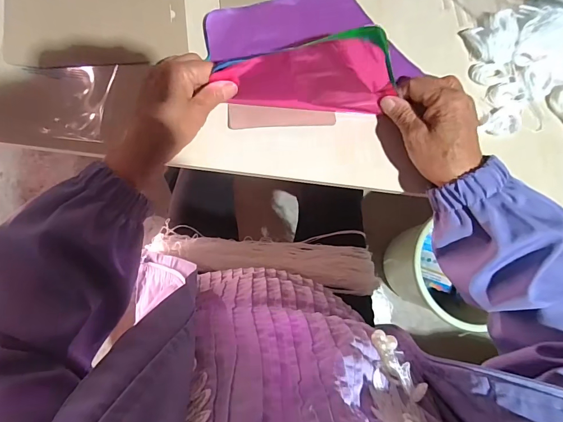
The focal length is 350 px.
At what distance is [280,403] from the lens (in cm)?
21.5

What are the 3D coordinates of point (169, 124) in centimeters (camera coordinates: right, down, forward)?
(-9.8, -7.5, 30.0)

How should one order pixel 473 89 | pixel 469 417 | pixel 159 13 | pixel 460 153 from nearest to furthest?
pixel 469 417 → pixel 460 153 → pixel 159 13 → pixel 473 89

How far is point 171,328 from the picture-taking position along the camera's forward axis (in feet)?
0.727

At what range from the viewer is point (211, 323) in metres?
0.289

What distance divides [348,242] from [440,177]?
346mm

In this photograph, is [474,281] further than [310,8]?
No

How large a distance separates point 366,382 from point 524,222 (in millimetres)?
194

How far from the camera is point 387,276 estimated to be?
3.922 feet

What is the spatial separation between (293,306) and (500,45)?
1.236 ft

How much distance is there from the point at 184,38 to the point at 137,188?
0.190m

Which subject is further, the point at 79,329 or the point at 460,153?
the point at 460,153

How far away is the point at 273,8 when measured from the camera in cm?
39.6

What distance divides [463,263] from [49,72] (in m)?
0.472

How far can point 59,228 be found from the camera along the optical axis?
0.259 metres

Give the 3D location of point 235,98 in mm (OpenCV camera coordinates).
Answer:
(-48, -115, 357)

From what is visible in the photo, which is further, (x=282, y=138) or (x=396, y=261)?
(x=396, y=261)

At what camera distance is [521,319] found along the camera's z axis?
0.360 meters

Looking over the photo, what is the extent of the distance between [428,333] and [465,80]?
36.53 inches

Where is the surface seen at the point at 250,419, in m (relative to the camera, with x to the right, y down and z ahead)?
(-0.016, 0.108, 0.185)

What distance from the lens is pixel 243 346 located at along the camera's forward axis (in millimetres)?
256

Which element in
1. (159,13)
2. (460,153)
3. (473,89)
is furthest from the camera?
(473,89)

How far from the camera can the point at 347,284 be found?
60.7cm
